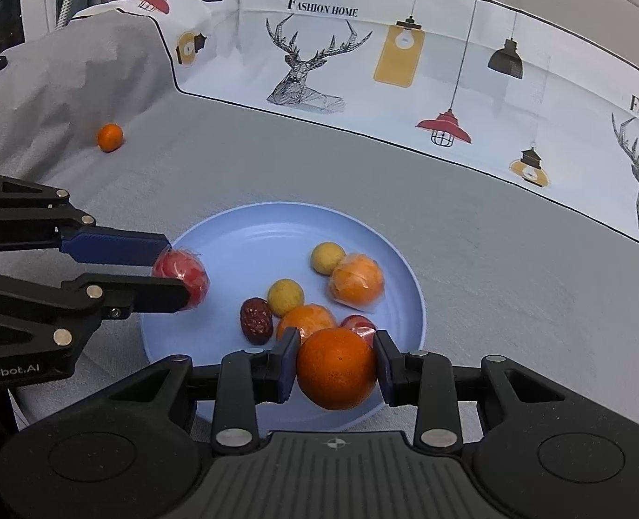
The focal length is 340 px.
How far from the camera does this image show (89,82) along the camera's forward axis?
345mm

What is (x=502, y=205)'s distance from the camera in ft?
1.209

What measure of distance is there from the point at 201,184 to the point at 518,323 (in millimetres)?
340

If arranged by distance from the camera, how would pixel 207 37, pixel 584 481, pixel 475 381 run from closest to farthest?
pixel 584 481
pixel 475 381
pixel 207 37

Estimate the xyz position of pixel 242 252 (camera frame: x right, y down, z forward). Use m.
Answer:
(-0.064, -0.006, 0.287)

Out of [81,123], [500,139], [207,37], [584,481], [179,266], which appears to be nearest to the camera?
[584,481]

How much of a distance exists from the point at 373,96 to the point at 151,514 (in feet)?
1.784

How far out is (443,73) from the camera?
456 mm

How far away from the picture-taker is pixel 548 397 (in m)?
0.068

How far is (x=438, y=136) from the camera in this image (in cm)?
44.7

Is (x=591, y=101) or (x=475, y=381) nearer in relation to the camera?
(x=475, y=381)

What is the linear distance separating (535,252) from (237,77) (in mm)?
533

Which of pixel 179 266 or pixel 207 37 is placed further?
pixel 207 37

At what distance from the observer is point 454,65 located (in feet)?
1.467

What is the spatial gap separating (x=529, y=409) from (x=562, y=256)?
0.341 m

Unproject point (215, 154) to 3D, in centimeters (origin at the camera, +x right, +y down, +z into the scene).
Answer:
(-12.6, -12.6, 39.7)

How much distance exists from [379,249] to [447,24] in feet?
1.371

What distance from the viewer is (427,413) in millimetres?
69

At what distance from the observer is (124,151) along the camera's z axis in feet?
1.301

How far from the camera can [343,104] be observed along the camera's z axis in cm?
49.2

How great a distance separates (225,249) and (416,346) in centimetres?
16.9

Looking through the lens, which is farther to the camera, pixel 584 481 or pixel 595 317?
pixel 595 317

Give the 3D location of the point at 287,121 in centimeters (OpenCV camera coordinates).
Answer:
(-4.6, -19.2, 46.2)
